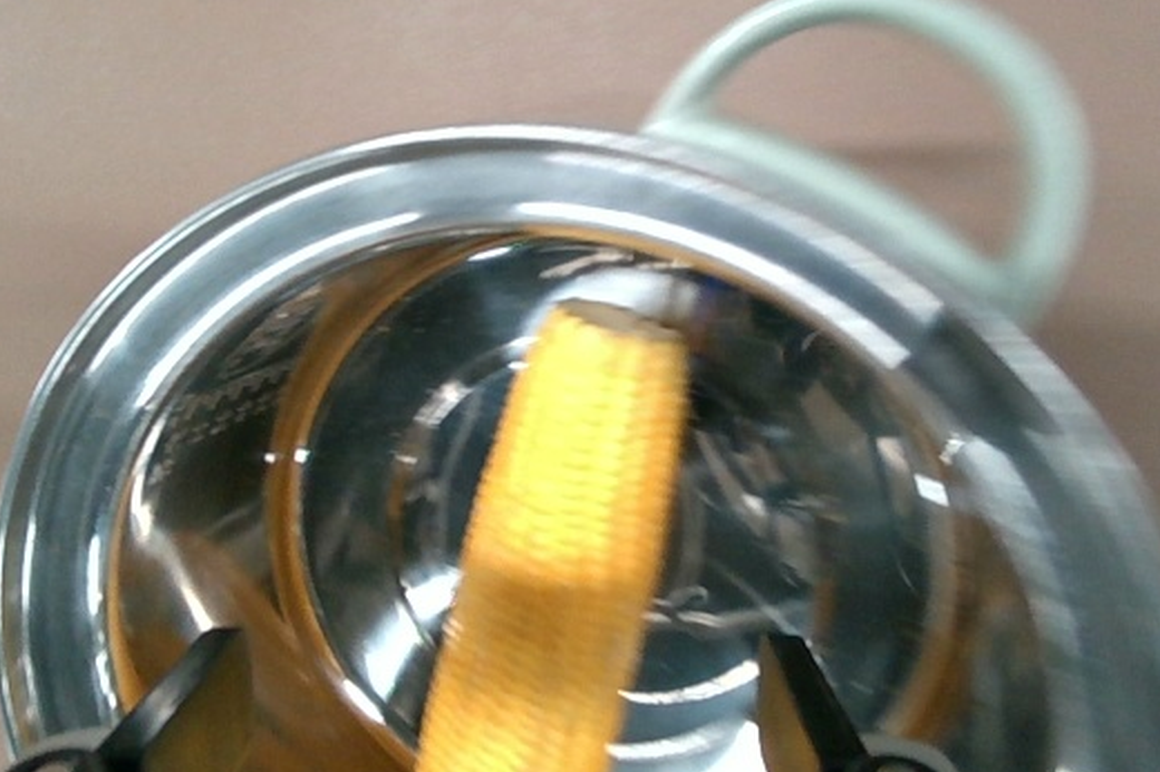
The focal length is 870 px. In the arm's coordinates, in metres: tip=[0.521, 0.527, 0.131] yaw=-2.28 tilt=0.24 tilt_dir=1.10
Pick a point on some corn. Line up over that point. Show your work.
Corn: pixel (565, 538)
Going straight down, the gripper lands at: (535, 612)
Error right in the image ≈ 0.006 m
Error up in the image ≈ 0.016 m
Image right, in the arm's axes = (cos(yaw), sin(yaw)) = (cos(-2.28), sin(-2.28)) = (-0.651, -0.759)
Image up, in the arm's axes = (-sin(yaw), cos(yaw)) = (0.759, -0.651)
Move = error right × image right + error up × image up = 0.006 × (-0.651, -0.759) + 0.016 × (0.759, -0.651) = (0.008, -0.015) m
Target = tip + move = (0.521, 0.527) + (0.008, -0.015) = (0.529, 0.512) m
Distance to move = √(0.008² + (-0.015)²) = 0.017 m
Lined up before the move (within 0.02 m)? 0.017 < 0.02, so yes
